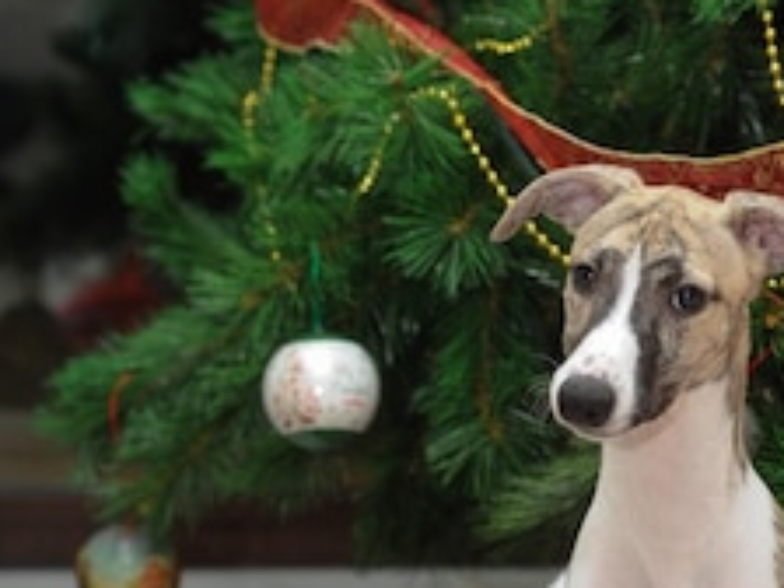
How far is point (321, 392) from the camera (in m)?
2.080
